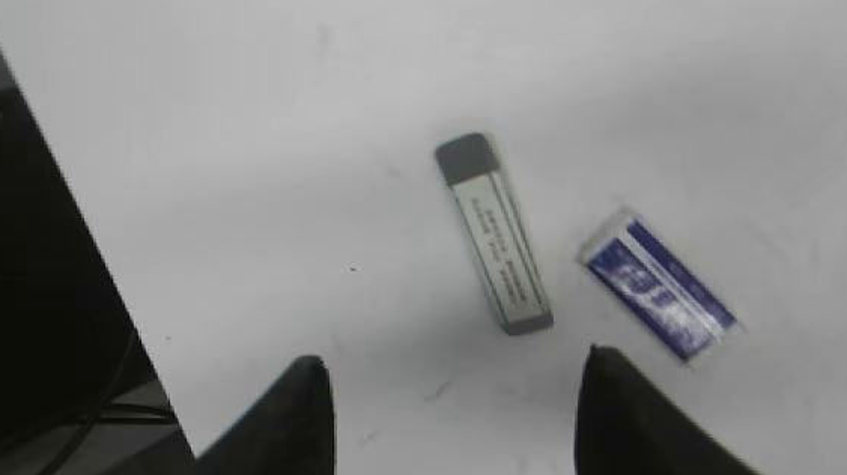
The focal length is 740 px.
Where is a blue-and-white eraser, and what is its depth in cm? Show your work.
Position in the image: (659, 287)
Edges: (597, 229), (712, 344)
Size in pixels = sqrt((712 - 597)^2 + (344 - 229)^2) = 163 px
Real size ≈ 4.7 cm
Depth = focal length * real size / size in pixels = 740 * 4.7 / 163 = 21.3 cm
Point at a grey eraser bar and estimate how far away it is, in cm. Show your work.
Position in the image: (494, 233)
Edges: (460, 138), (531, 331)
Size in pixels = sqrt((531 - 460)^2 + (331 - 138)^2) = 206 px
Real size ≈ 6.4 cm
Depth = focal length * real size / size in pixels = 740 * 6.4 / 206 = 23.0 cm
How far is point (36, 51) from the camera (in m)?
0.224
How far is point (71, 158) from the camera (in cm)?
23.4
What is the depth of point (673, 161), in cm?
21.2
